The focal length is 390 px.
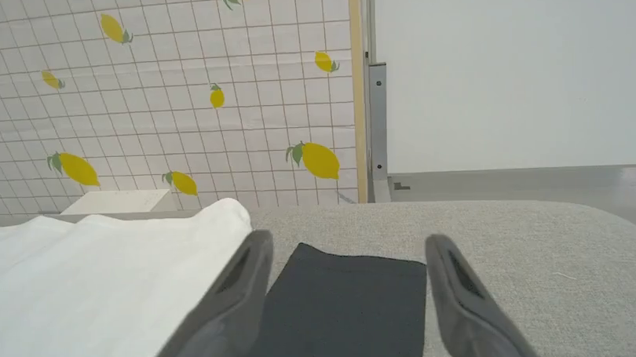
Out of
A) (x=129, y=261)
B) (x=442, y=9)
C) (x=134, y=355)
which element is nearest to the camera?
(x=134, y=355)

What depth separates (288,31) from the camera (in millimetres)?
723

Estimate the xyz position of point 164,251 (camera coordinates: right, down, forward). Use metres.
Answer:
(-0.124, 0.060, 0.314)

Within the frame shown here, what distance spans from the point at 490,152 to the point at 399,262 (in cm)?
78.4

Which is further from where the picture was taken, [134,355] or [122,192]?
[122,192]

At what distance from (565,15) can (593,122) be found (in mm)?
266

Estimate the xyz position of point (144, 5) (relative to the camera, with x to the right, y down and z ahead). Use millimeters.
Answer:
(-314, -314, 734)

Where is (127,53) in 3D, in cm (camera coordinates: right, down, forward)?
(-36.8, -24.0, 77.7)

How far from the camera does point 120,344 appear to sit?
0.229 m

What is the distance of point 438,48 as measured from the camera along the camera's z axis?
87.0 cm

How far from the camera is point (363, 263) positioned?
28.0 cm

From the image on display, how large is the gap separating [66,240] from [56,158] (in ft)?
2.263

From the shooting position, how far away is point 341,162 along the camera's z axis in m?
0.822

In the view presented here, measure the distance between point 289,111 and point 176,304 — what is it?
1.882 ft

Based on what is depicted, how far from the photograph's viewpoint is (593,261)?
0.281 meters

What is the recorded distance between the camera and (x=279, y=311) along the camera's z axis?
0.245 metres

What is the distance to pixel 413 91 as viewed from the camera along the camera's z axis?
91.7cm

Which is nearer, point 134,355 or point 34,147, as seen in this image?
point 134,355

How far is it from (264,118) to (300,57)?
14.2 centimetres

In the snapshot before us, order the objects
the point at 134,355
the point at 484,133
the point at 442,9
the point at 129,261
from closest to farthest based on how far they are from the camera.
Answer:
the point at 134,355, the point at 129,261, the point at 442,9, the point at 484,133

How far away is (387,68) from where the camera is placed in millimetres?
900

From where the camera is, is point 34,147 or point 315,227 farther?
point 34,147

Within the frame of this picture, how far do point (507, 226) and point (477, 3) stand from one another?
659mm
